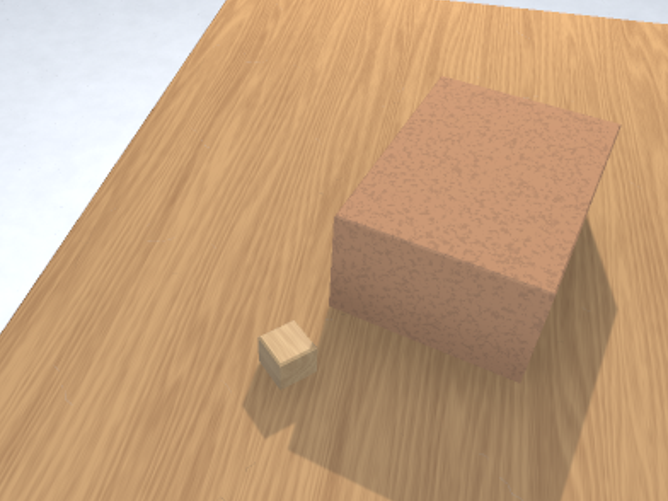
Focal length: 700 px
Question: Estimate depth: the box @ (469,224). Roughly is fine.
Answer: From where the picture was taken, the box @ (469,224) is about 29 centimeters away.

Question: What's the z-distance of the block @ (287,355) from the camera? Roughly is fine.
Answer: The z-distance from the camera to the block @ (287,355) is 29 centimeters.

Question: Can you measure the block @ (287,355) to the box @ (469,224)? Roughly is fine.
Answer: Measured point to point, the block @ (287,355) and the box @ (469,224) are 9 centimeters apart.

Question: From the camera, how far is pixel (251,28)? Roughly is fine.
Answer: The distance between the camera and pixel (251,28) comes out to 52 centimeters.

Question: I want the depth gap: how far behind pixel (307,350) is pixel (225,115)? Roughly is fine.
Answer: Pixel (225,115) sits deeper in the scene than pixel (307,350), by 15 centimeters.

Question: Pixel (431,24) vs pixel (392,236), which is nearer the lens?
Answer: Comparing pixel (431,24) with pixel (392,236), the nearer to the camera is pixel (392,236).

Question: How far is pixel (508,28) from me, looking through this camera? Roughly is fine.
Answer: The image puts pixel (508,28) at a depth of 54 centimeters.

